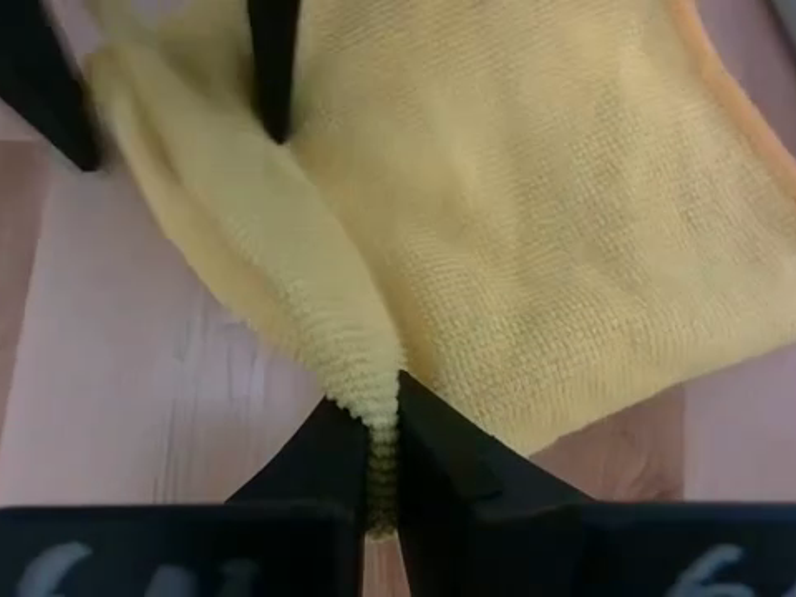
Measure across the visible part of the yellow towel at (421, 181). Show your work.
Physical span ≈ 14.5 cm
Opposite edges: (201, 274), (716, 58)
Span in the image = √((716 - 201)² + (274 - 58)²) = 558 px
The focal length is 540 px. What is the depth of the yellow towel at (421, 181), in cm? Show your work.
Distance from the camera = focal length × physical span / span in the image = 540 × 14.5 / 558 = 14.0 cm
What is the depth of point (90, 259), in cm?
14.7
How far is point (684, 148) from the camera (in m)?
0.136
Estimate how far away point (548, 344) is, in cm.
12.2
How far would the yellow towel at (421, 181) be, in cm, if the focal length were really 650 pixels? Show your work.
Distance from the camera = focal length × physical span / span in the image = 650 × 14.5 / 558 = 16.9 cm
